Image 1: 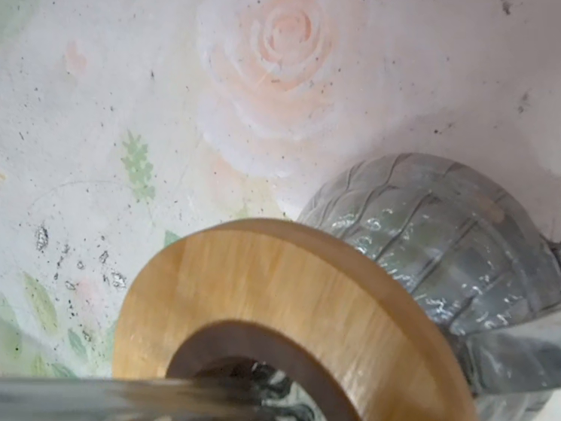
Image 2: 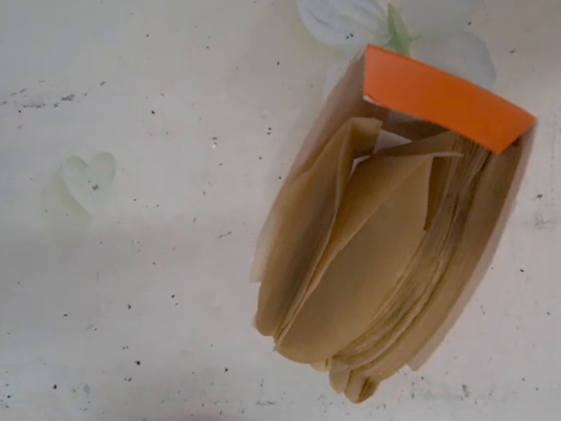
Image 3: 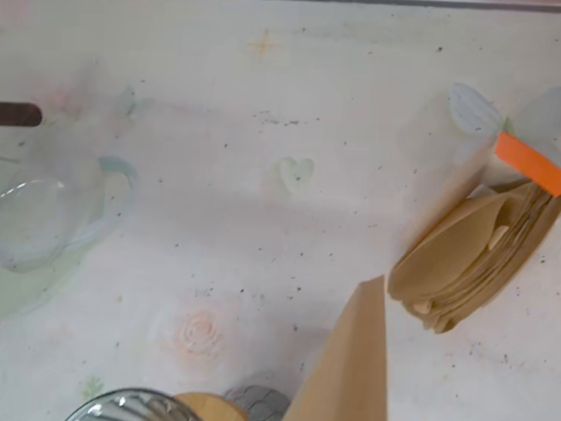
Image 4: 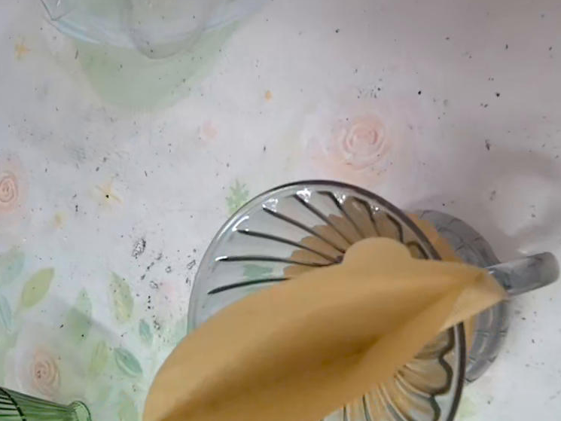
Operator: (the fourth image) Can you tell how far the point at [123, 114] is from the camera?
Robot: 480mm.
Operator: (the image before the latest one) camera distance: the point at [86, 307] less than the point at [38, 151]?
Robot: Yes.
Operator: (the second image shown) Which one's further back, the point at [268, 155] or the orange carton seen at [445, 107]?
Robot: The point at [268, 155].
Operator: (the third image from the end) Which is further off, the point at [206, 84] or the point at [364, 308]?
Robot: The point at [206, 84].
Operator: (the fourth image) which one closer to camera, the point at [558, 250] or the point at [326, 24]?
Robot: The point at [558, 250].
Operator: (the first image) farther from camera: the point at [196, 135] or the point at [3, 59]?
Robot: The point at [3, 59].
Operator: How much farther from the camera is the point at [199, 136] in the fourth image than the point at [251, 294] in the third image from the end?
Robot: 165mm.
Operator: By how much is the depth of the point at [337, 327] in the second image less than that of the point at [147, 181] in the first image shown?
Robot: 85mm.
